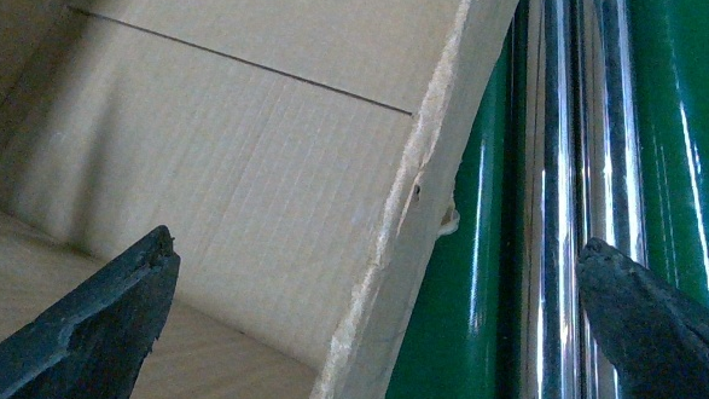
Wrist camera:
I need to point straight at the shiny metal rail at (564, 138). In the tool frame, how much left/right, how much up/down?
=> right 13.3 centimeters, then down 8.1 centimeters
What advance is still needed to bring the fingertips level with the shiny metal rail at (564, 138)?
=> 18.3 centimeters
